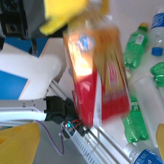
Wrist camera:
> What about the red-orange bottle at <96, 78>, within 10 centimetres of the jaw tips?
yes
